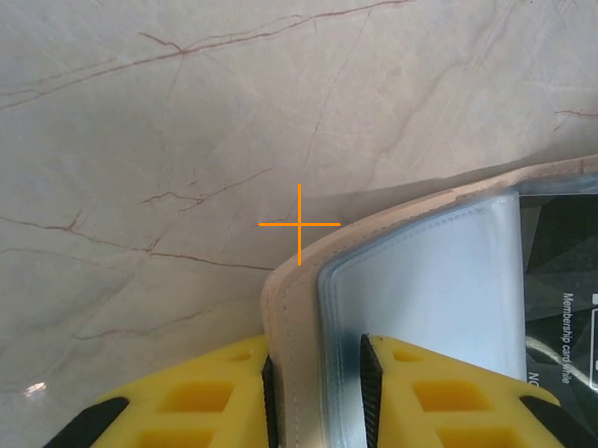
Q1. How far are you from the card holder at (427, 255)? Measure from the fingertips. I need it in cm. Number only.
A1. 3.7

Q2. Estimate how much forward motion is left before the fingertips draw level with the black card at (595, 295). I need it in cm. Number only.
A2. 2.0

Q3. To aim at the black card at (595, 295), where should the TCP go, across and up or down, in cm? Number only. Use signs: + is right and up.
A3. [7.7, 0.1]

